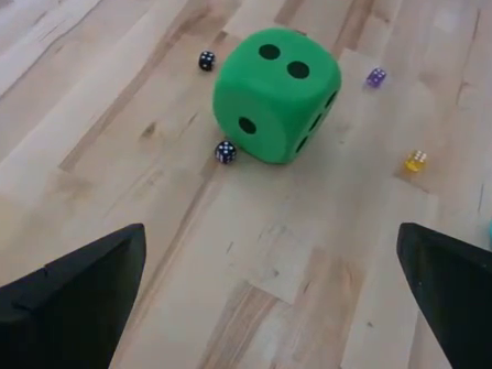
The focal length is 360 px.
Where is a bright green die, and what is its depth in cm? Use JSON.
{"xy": [279, 80], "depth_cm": 25.8}
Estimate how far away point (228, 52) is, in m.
0.381
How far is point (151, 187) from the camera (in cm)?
29.4
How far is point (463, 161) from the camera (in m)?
0.331
